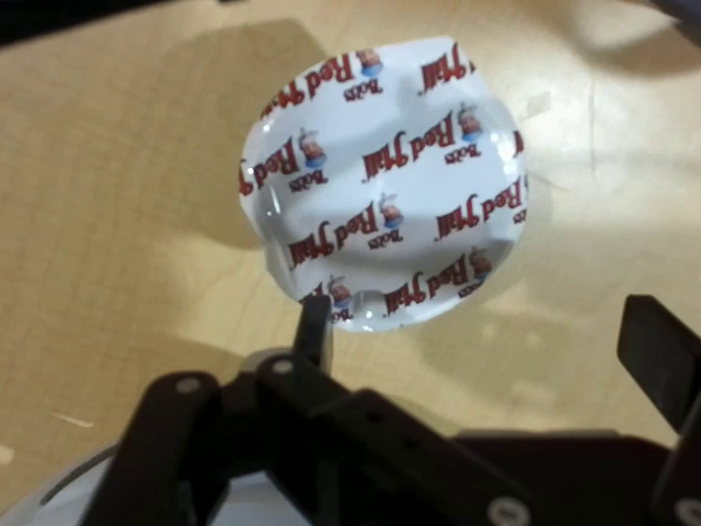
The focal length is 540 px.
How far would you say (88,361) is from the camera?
27.8cm

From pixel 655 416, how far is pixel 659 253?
11.0 centimetres

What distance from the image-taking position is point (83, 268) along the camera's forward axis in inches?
10.29

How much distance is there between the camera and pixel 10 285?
0.856 ft

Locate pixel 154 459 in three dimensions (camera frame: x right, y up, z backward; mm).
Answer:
(-32, -32, -89)

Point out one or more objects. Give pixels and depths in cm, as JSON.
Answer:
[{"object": "light tan table", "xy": [92, 183], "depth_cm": 24.8}, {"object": "yogurt cup", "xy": [383, 183], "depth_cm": 17.6}]

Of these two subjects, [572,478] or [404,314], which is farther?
[404,314]

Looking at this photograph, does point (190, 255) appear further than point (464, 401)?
No

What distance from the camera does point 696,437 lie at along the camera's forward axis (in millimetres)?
84

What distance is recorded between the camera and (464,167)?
17.7 cm

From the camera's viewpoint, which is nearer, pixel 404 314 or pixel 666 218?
pixel 404 314

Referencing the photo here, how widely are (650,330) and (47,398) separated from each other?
0.280 metres

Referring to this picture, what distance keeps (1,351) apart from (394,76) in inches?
9.26

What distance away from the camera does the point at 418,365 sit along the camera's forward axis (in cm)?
29.8

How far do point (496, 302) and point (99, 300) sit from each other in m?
0.202

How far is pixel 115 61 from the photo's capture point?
23.2cm

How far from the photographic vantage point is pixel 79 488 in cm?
17.7

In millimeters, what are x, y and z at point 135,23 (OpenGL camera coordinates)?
(-89, 99, -228)
